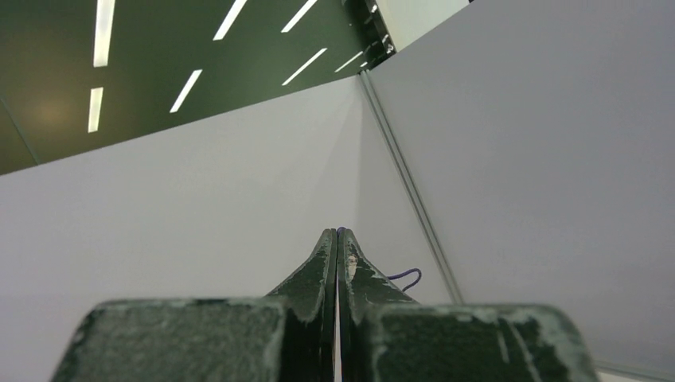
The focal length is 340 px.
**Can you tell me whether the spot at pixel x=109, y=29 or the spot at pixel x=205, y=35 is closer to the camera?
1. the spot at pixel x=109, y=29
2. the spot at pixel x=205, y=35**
1

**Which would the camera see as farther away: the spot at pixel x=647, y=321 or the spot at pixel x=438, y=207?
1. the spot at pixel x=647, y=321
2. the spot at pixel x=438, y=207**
2

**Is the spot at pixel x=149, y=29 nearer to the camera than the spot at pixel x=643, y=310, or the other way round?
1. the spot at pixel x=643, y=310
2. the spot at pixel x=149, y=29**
1

